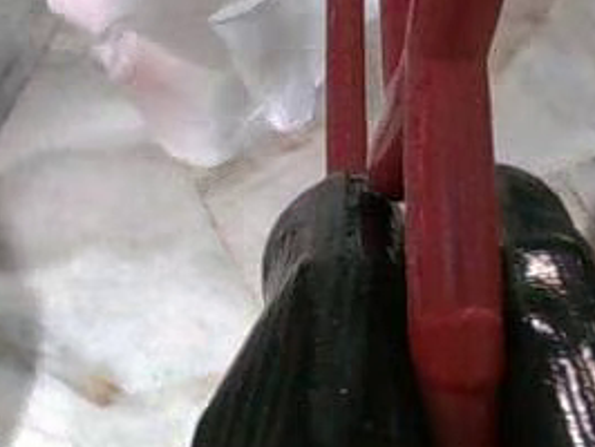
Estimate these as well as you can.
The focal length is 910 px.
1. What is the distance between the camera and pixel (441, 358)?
about 62 mm
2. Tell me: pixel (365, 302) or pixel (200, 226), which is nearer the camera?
pixel (365, 302)
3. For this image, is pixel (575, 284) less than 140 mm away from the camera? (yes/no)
yes
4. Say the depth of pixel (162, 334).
about 805 mm
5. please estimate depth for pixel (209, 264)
about 824 mm
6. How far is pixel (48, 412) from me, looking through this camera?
about 781 mm
